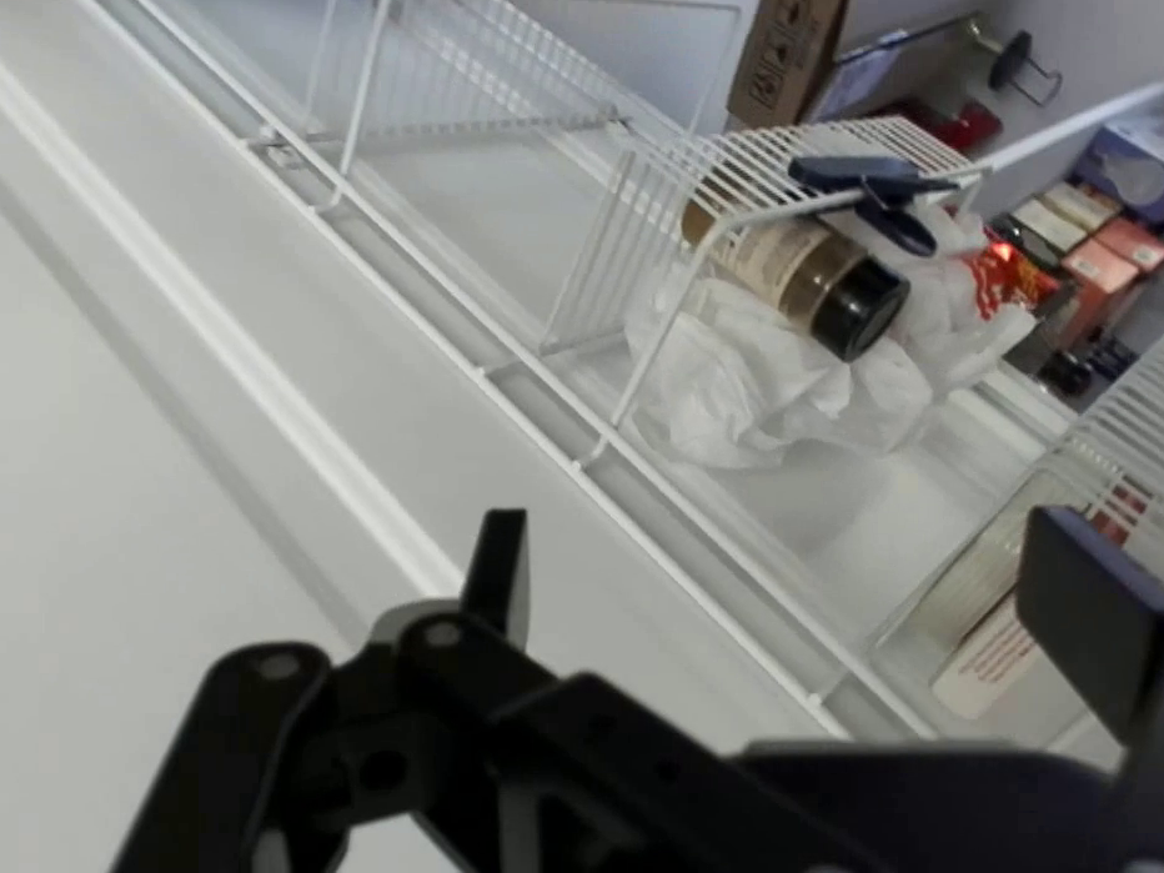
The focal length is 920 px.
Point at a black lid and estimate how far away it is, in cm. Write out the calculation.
Pixel: (856, 312)
Edge pixels: (828, 349), (889, 270)
Size in the image = √((889 - 828)² + (349 - 270)²) = 100 px
Physical size ≈ 4.1 cm
Distance from the camera = focal length × physical size / size in the image = 920 × 4.1 / 100 = 37.7 cm
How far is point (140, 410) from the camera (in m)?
0.345
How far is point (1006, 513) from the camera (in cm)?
29.7
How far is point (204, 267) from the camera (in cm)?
40.5
